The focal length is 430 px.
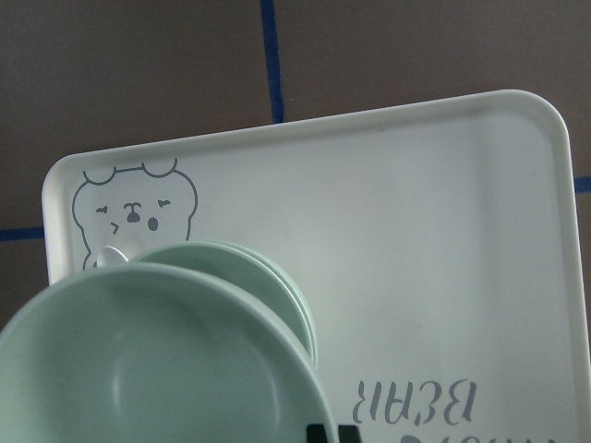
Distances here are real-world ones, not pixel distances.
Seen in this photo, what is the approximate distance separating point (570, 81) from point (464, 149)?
7.4 centimetres

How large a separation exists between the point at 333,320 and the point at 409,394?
2.71 inches

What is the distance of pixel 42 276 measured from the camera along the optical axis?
0.357 meters

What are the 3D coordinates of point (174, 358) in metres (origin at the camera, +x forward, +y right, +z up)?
(0.202, -0.058, -0.065)

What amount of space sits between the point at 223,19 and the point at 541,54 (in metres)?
0.218

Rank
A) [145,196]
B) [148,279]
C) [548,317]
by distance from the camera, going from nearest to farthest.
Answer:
[148,279] < [548,317] < [145,196]

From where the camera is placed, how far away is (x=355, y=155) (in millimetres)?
292

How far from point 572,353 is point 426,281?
95 mm

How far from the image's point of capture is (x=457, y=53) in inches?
10.92

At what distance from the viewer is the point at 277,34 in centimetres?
30.7

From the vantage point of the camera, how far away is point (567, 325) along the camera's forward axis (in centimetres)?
26.1

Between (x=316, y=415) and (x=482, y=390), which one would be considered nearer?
(x=316, y=415)

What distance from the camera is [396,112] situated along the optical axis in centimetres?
28.4

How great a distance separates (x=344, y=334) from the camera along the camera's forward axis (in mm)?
295

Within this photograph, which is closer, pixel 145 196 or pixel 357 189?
pixel 357 189

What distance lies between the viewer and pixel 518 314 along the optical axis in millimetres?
268

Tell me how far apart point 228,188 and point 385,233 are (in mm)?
118

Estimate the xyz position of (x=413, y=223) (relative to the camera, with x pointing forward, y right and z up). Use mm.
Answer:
(283, 77, -2)

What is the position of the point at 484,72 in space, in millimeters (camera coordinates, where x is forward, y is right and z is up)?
(274, 120, 95)

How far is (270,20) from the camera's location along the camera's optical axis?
30.8 centimetres

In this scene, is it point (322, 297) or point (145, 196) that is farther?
point (145, 196)

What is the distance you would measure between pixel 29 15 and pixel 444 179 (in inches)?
14.33

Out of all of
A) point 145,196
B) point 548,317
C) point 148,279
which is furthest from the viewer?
point 145,196
